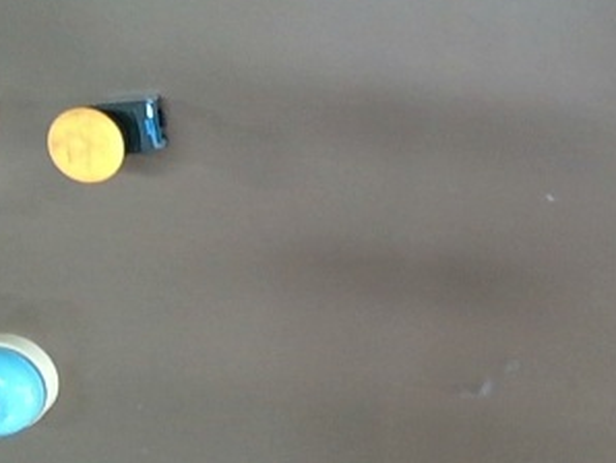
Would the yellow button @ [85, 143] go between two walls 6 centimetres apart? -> yes
